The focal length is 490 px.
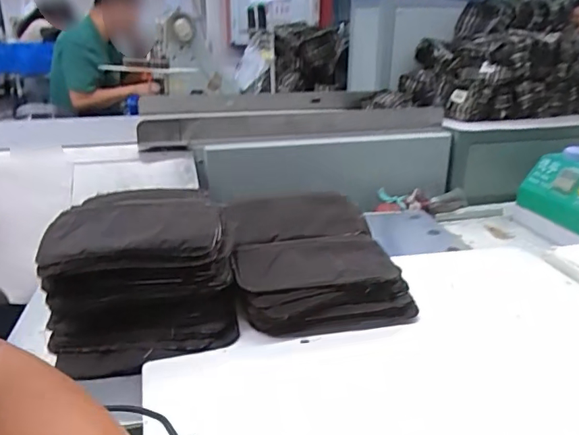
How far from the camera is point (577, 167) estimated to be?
3.865 feet

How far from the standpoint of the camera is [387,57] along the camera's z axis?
6.398 feet

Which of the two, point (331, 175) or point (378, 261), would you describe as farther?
point (331, 175)

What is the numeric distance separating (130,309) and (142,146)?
68.9 cm

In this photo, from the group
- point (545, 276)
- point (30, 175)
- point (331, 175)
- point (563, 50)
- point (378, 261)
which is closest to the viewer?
point (378, 261)

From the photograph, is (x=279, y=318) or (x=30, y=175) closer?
(x=279, y=318)

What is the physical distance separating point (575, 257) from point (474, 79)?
2.875ft

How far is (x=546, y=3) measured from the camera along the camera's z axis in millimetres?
1582

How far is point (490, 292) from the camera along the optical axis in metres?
0.655

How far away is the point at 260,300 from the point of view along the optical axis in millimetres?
531

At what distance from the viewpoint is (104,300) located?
20.56 inches

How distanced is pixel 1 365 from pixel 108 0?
2492 mm

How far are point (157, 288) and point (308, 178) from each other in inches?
30.72

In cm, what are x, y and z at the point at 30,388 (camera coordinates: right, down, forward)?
(-14.3, 9.5, 26.9)

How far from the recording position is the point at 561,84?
1461mm

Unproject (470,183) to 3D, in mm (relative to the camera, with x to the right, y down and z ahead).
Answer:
(527, -99, 1416)

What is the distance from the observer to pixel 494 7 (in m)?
1.613

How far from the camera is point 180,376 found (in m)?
0.509

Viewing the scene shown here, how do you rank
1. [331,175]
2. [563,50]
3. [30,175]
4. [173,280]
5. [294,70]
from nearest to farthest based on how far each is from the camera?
1. [173,280]
2. [30,175]
3. [331,175]
4. [563,50]
5. [294,70]

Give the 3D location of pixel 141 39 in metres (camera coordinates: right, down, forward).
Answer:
(-0.671, -0.806, 2.207)

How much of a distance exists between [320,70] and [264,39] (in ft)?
0.959

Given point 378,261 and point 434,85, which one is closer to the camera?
point 378,261

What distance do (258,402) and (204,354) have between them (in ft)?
0.247
